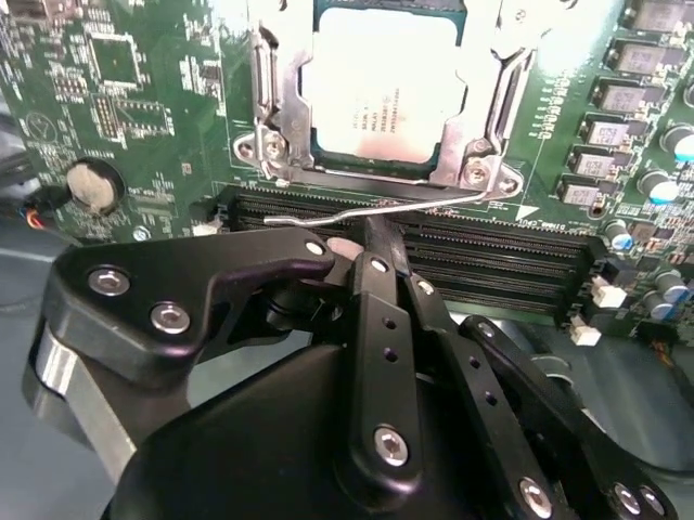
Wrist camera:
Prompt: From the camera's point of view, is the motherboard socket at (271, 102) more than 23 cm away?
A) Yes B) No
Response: B

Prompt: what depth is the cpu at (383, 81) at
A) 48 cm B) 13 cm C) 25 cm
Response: B

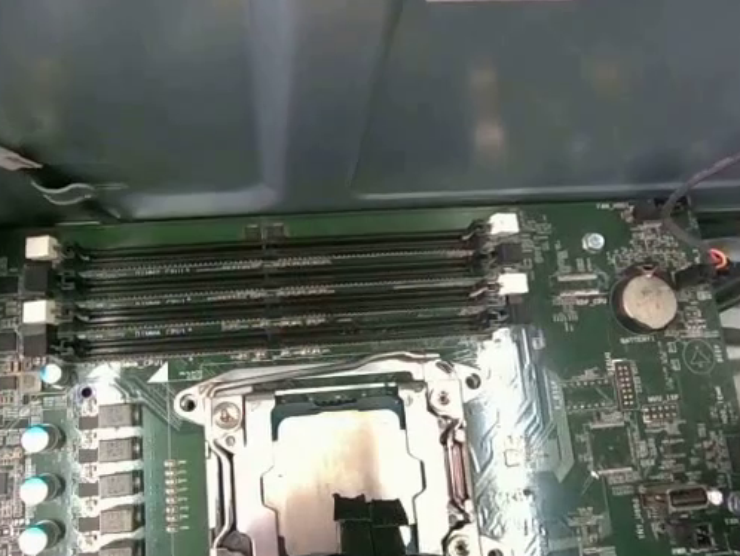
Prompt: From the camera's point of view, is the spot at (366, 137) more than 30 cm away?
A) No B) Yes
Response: A

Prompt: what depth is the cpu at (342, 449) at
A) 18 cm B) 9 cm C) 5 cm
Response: A

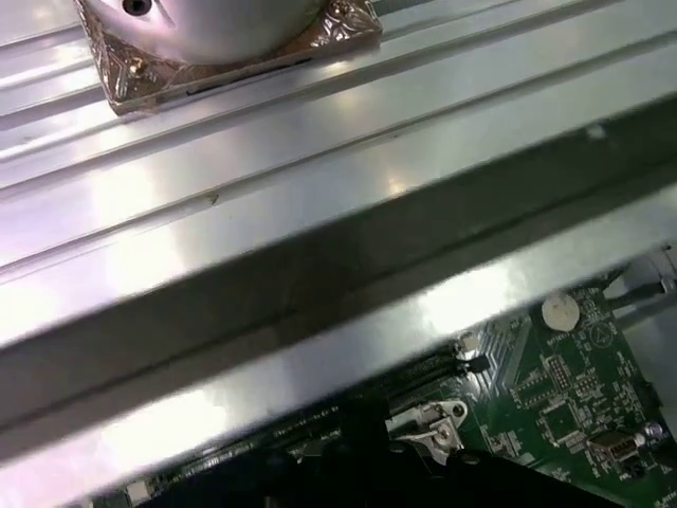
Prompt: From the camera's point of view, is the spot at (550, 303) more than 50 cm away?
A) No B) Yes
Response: A

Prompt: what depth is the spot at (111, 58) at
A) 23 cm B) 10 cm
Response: A

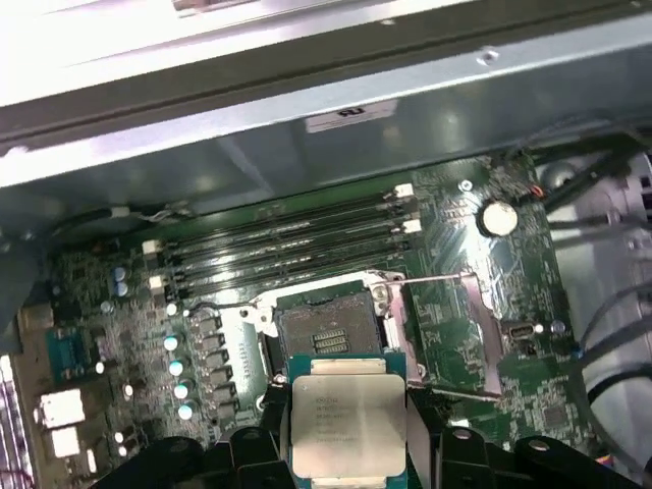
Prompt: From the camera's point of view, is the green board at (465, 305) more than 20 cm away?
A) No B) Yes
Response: B

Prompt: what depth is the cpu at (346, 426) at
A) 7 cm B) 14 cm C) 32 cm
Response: B

